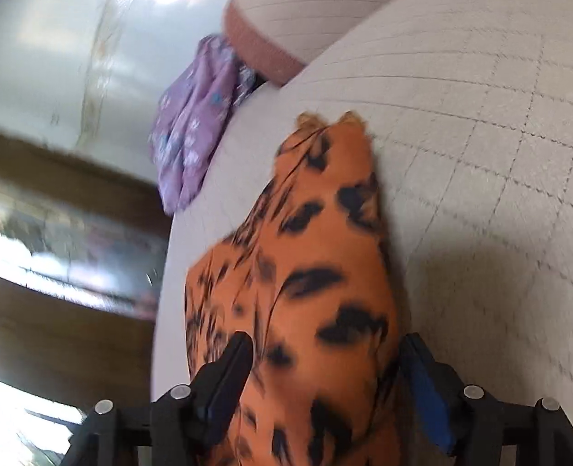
When you look at this photo, can you tell me which of the two, point (496,264) or point (557,286), is positioned farther away from the camera that took it? Answer: point (496,264)
Find the distance between point (489,411) and the camera. Answer: ~49 millimeters
depth from camera for point (439,221) Answer: ~115 millimeters
Depth to point (443,403), please. Answer: ~58 millimeters
From where this photo was taken, how far away is point (493,252)? Answer: ~88 millimeters
Point (218,39) is how far from the camera? Answer: ~418 millimeters
Taking depth into account, what's the distance between point (496,264) and point (218,39)? Answer: ~542 millimeters
